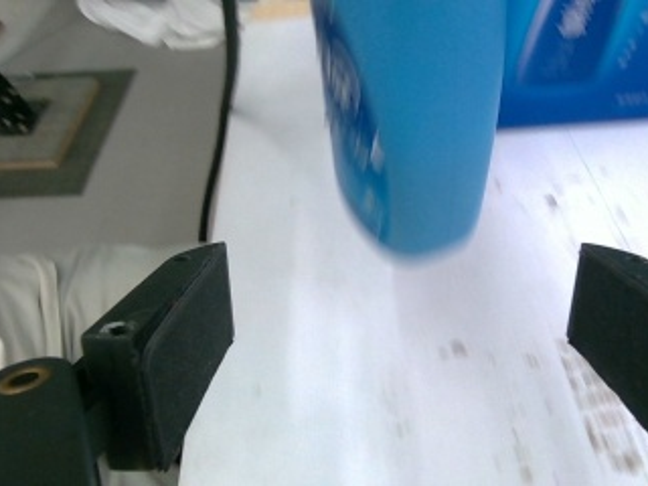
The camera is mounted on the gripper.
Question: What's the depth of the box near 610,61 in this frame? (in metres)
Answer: 0.310 metres

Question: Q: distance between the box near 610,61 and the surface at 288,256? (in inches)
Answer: 11.0 inches

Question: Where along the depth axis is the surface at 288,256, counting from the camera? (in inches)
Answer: 12.4 inches

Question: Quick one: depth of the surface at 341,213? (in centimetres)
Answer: 33.3 centimetres

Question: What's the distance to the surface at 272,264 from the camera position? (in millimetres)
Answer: 313 millimetres

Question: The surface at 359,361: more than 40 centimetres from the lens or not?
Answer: No

